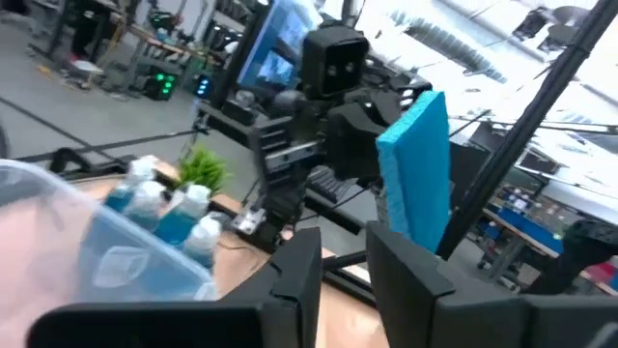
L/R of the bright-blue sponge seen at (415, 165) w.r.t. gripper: right
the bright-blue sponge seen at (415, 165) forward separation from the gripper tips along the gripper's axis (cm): 7.3
